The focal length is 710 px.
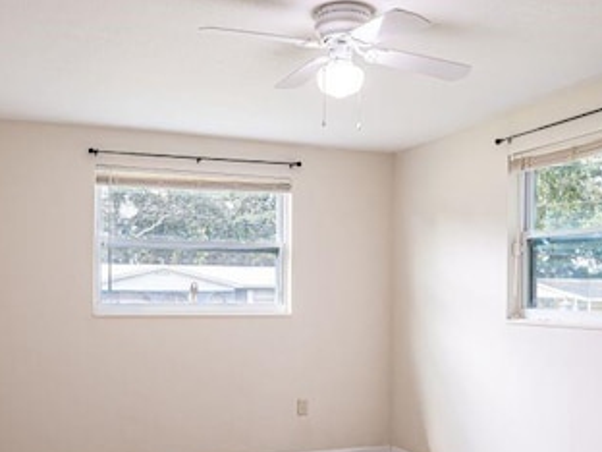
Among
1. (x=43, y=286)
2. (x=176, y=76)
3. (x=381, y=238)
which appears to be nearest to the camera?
(x=176, y=76)

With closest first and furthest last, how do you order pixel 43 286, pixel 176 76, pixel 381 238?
pixel 176 76 → pixel 43 286 → pixel 381 238

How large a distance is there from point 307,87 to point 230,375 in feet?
6.87

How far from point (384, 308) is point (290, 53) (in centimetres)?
261

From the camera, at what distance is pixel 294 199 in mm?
5137

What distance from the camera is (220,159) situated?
491 centimetres

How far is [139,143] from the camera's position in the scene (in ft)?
15.5

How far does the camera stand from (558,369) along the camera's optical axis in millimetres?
3825

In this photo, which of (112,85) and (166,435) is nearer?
(112,85)

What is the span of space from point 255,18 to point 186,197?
220 cm

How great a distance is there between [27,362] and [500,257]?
9.74 ft

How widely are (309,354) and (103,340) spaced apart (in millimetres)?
1479

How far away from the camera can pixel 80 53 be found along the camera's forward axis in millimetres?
3222

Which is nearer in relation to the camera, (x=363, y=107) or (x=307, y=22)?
(x=307, y=22)

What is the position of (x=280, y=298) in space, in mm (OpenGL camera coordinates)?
(-151, -528, -5114)

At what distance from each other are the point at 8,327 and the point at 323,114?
233 centimetres

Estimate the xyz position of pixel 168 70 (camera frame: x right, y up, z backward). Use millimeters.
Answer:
(-640, 741, -3465)

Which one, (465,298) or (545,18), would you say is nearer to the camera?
(545,18)

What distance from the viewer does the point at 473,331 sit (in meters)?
4.50

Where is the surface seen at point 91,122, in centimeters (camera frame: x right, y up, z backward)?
(-133, 65, -450)

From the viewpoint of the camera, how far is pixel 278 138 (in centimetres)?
495

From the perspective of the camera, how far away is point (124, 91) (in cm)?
382

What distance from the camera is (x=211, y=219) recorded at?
494 centimetres
